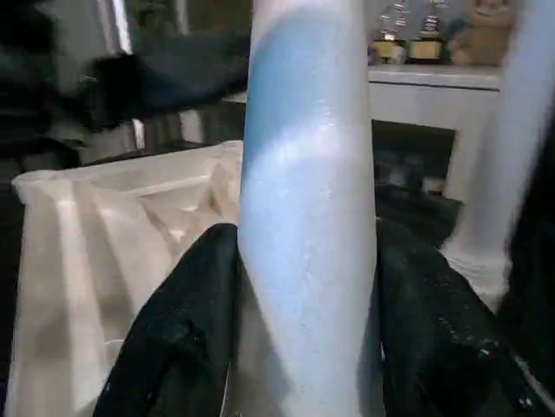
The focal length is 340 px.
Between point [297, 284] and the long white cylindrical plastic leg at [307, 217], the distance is 0.017 metres.
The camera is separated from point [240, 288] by 0.091 metres.
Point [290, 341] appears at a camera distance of 0.081 metres.
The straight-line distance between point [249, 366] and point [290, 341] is 0.013 metres.
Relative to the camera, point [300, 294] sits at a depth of 0.083 metres.
